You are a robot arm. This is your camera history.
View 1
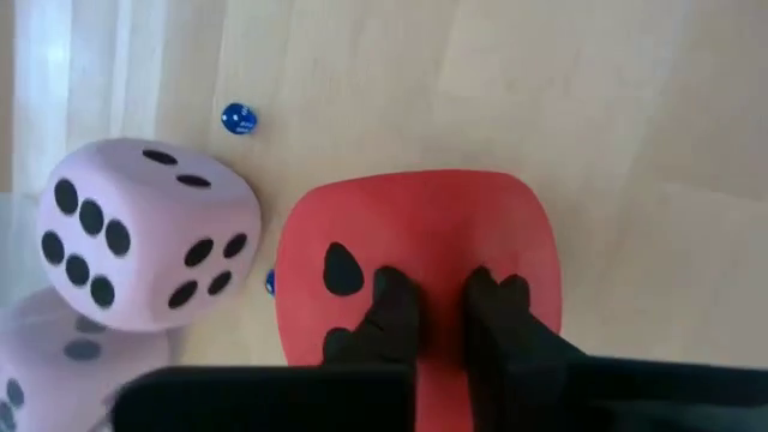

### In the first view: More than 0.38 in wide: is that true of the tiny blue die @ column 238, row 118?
yep

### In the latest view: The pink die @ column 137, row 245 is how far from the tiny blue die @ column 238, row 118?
around 3.7 in

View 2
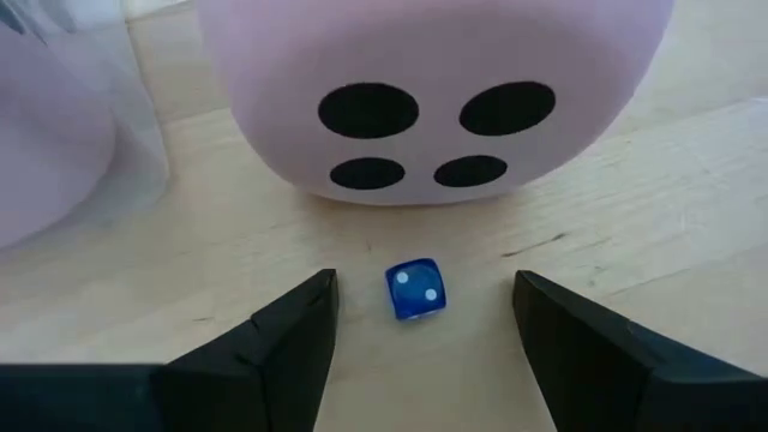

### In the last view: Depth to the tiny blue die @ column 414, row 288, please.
around 4.3 in

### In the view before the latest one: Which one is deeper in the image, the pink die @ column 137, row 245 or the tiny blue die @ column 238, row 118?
the tiny blue die

